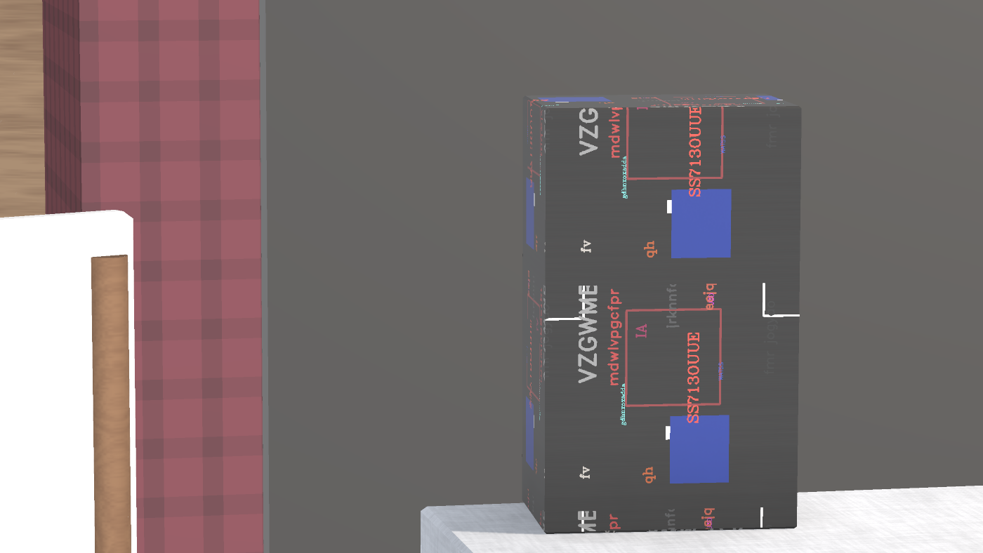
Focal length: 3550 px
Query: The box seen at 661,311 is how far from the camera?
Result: 4.2 ft
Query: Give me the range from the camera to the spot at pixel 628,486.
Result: 4.2 ft
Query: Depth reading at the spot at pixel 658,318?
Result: 4.2 ft
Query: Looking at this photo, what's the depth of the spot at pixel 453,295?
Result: 5.5 ft
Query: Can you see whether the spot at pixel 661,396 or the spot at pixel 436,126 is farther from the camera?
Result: the spot at pixel 436,126
